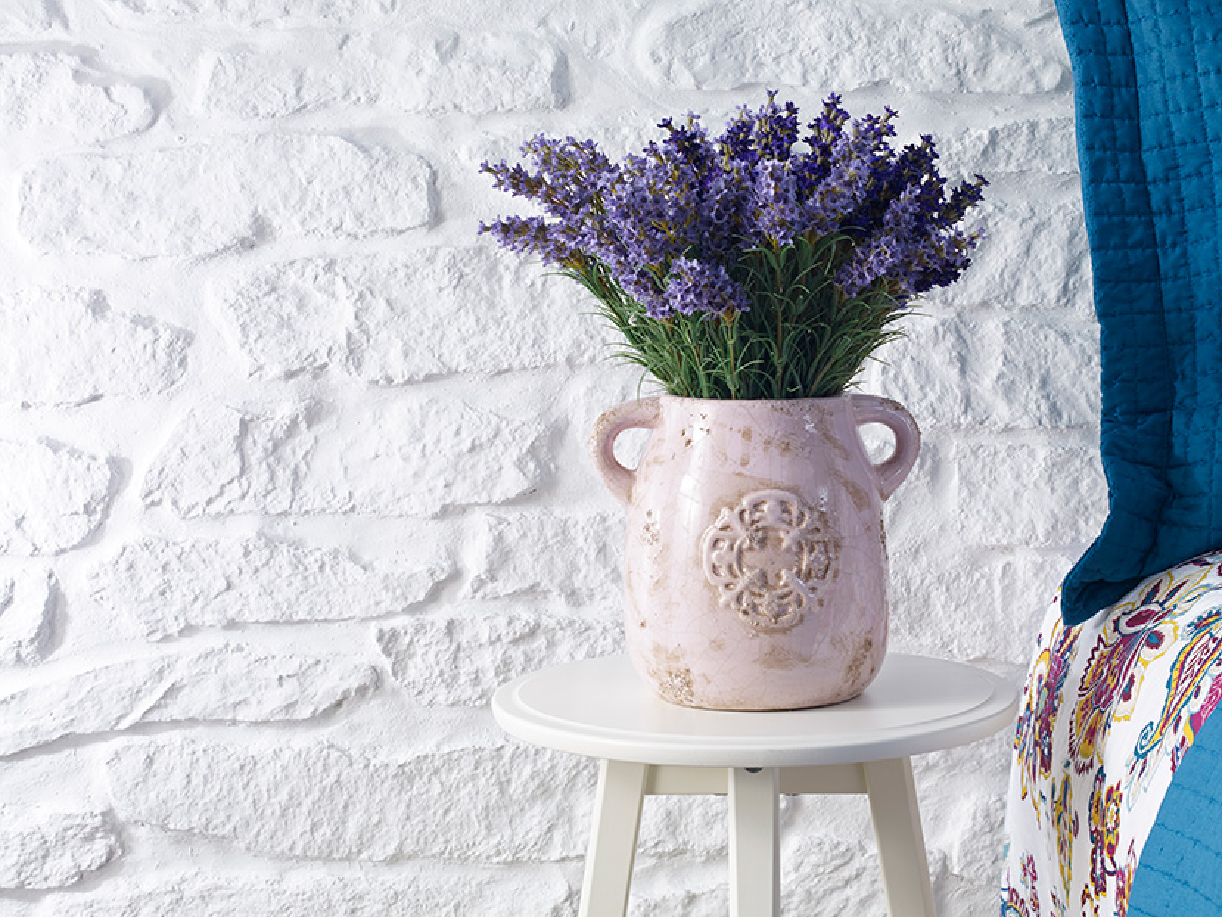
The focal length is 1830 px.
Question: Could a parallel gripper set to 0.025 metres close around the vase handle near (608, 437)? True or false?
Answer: False.

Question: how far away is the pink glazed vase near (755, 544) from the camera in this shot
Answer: Roughly 1.21 metres.

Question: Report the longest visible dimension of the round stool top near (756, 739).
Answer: Roughly 0.34 metres.

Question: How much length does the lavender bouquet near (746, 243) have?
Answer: Roughly 0.32 metres.

